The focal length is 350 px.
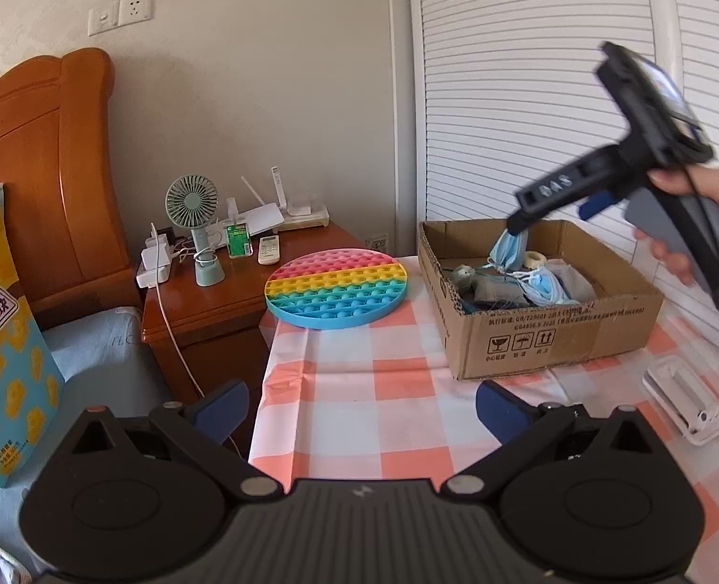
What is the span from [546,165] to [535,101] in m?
0.145

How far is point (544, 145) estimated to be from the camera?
0.622 meters

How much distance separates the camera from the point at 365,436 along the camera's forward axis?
0.899 ft

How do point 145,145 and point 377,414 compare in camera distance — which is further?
point 145,145

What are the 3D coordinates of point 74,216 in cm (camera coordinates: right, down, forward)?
(-58.6, -16.0, 53.1)

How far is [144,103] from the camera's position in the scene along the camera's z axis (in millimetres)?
665

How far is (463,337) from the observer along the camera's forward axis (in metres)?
0.288

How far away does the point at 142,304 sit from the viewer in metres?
0.654

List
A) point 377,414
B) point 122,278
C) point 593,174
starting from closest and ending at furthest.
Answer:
point 593,174 → point 377,414 → point 122,278

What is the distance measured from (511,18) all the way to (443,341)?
0.732 meters

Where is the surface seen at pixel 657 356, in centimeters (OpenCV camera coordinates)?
(35.4, 7.4, 29.9)

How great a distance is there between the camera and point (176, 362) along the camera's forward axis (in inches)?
21.97

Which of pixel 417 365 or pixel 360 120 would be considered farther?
pixel 360 120

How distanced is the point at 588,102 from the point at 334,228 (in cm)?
65.0

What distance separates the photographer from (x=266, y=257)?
68.3 centimetres

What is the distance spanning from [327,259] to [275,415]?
0.949 ft

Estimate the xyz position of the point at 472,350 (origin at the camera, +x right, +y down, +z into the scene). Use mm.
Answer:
(100, 51, 295)

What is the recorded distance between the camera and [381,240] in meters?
1.176

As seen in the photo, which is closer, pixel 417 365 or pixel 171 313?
pixel 417 365

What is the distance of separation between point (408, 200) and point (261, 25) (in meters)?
0.721

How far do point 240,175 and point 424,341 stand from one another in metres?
0.729

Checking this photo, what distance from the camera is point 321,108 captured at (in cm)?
88.7

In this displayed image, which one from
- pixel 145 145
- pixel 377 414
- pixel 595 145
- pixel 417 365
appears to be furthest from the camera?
pixel 145 145
